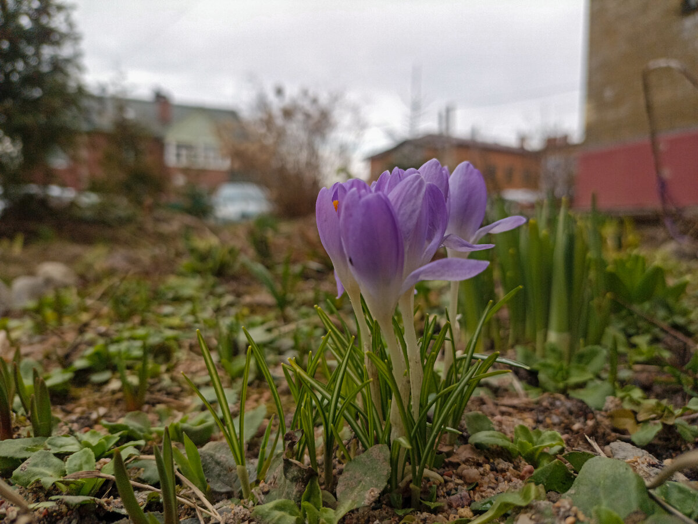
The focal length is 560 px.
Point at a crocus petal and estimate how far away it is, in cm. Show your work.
Position in the image: (373, 248)
Opposite edges: (355, 189), (386, 313)
Size in pixels = √((386 - 355)² + (313 - 189)²) = 128 px
Real size ≈ 3.7 cm
Distance from the camera = focal length × real size / size in pixels = 560 × 3.7 / 128 = 16.2 cm
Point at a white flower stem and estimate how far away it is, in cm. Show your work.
Position in the image: (412, 350)
Opposite edges: (408, 290), (417, 417)
Size in pixels = √((417 - 408)² + (417 - 290)²) = 127 px
Real size ≈ 4.2 cm
Distance from the camera = focal length × real size / size in pixels = 560 × 4.2 / 127 = 18.5 cm
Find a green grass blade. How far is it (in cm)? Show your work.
Position in the image: (267, 378)
Opposite edges: (244, 328), (285, 432)
Size in pixels = √((285 - 244)² + (432 - 328)²) = 112 px
Real size ≈ 4.2 cm
Distance from the camera = focal length × real size / size in pixels = 560 × 4.2 / 112 = 21.0 cm
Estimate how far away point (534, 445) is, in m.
0.227
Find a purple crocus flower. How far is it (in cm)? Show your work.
Position in the image: (396, 238)
Opposite edges: (387, 177), (391, 315)
Size in pixels = √((391 - 387)² + (315 - 177)²) = 138 px
Real size ≈ 4.1 cm
Distance from the camera = focal length × real size / size in pixels = 560 × 4.1 / 138 = 16.6 cm
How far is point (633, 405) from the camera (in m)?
0.271
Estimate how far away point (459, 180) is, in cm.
21.7
